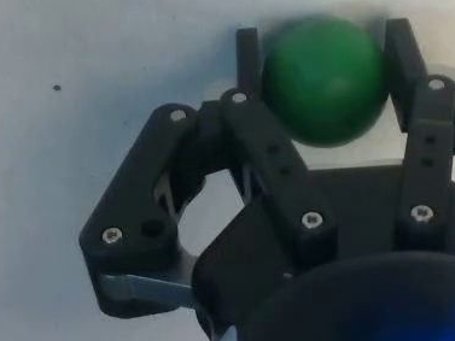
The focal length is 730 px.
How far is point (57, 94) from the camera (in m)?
0.276
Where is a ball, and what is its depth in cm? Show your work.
Position in the image: (322, 81)
Endpoints: (325, 16), (325, 146)
Size in pixels = 146 - 16 = 130 px
True size ≈ 4.4 cm
Distance from the camera = focal length · true size / size in pixels = 730 · 4.4 / 130 = 24.7 cm
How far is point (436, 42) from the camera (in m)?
0.265
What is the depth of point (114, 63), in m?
0.268
